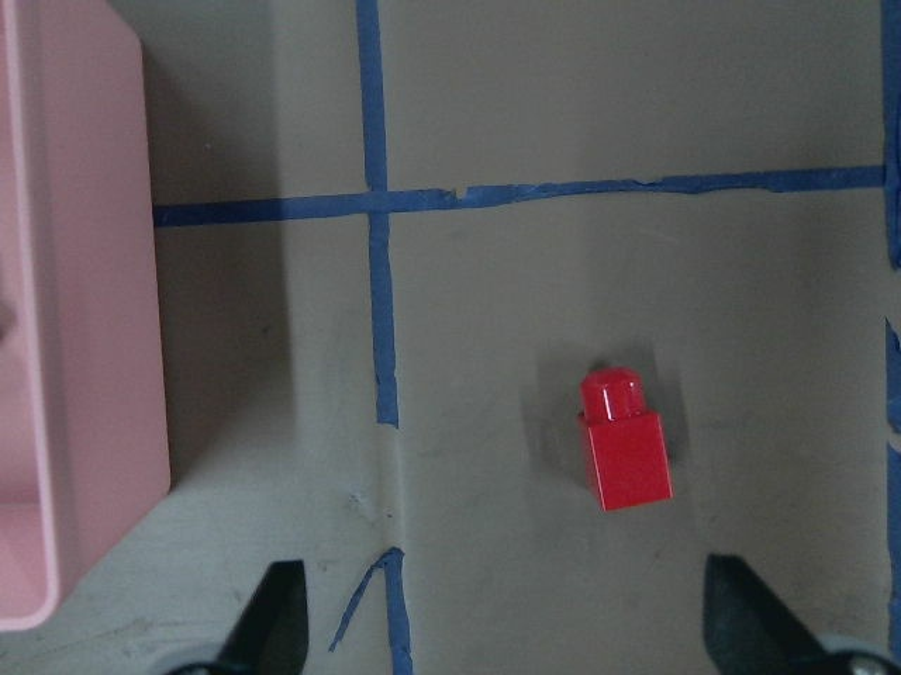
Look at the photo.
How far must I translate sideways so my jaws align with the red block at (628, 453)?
Relative to the jaws, the side-to-side position of the red block at (628, 453) is 0.062 m to the right.
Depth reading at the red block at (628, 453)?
The estimated depth of the red block at (628, 453) from the camera is 0.279 m.
